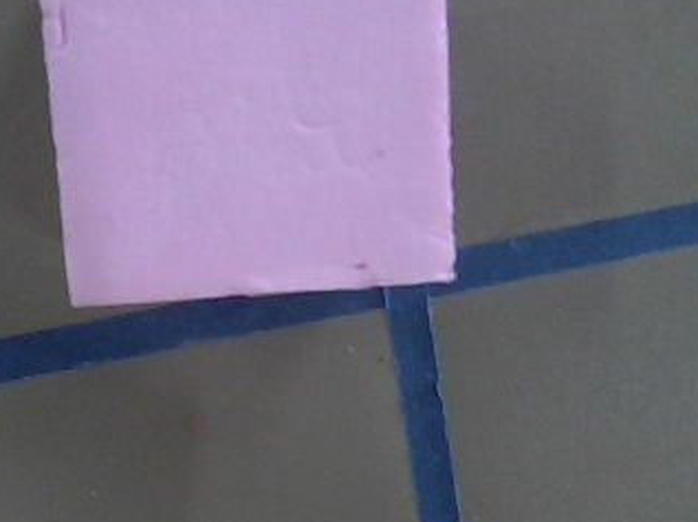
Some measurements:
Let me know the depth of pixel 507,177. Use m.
0.232 m

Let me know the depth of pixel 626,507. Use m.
0.250 m

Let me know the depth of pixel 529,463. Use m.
0.243 m

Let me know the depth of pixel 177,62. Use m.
0.155 m

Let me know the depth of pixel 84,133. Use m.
0.154 m

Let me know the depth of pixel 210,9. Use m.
0.155 m

